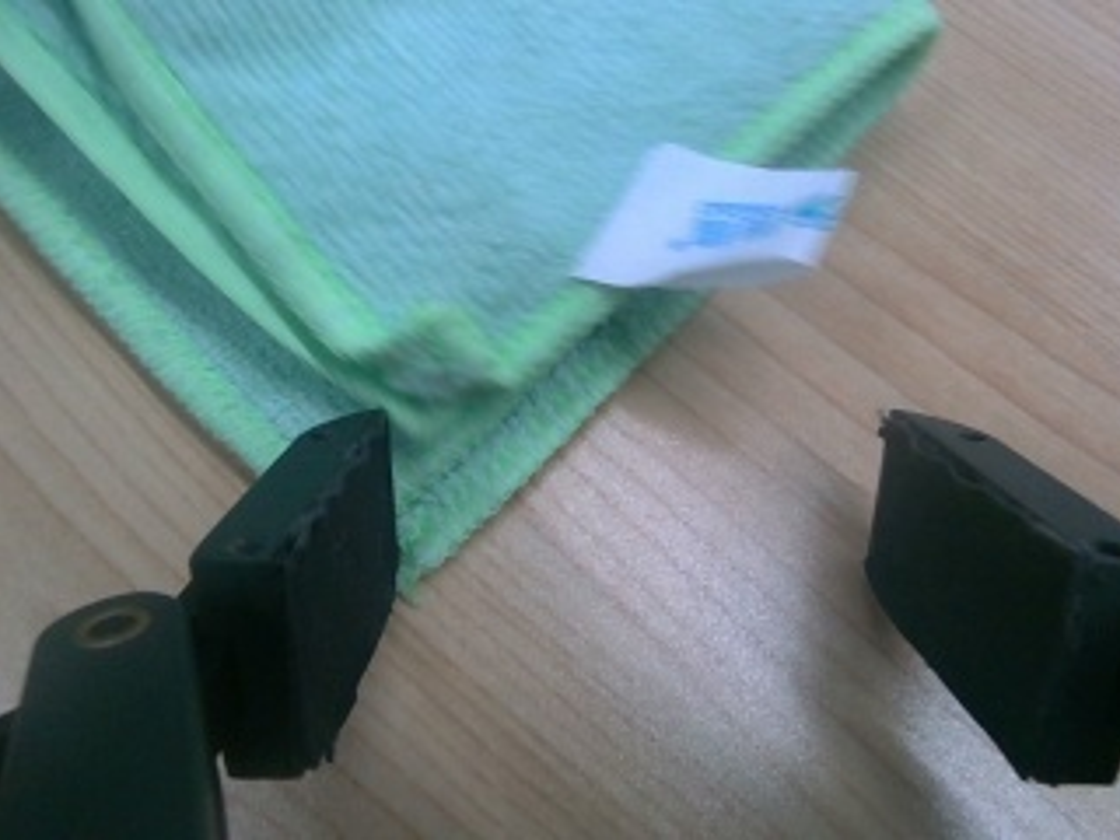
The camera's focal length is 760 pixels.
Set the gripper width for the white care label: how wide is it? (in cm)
1.7
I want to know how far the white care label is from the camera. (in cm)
9.7
